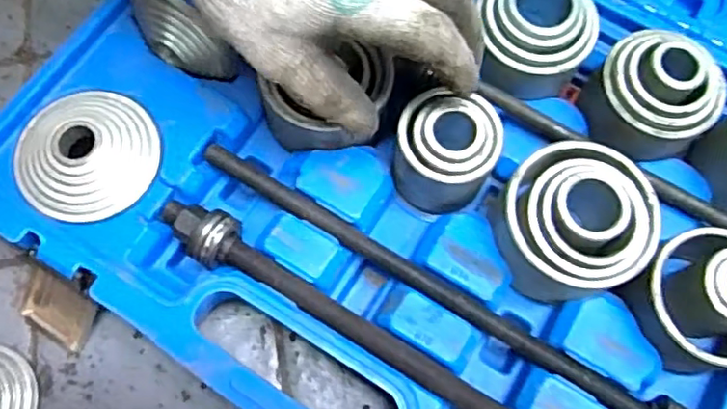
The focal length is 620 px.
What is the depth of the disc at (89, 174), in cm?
38.3
